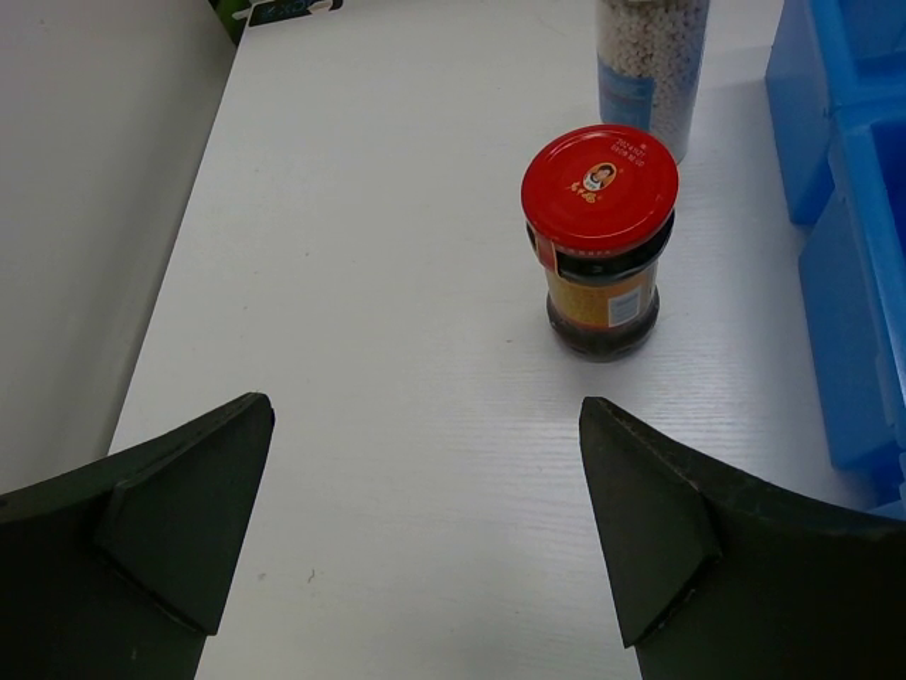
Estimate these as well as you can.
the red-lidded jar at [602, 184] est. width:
5.9 cm
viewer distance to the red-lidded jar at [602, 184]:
23.6 cm
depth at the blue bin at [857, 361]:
25.1 cm
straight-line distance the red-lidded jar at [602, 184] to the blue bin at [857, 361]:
14.4 cm
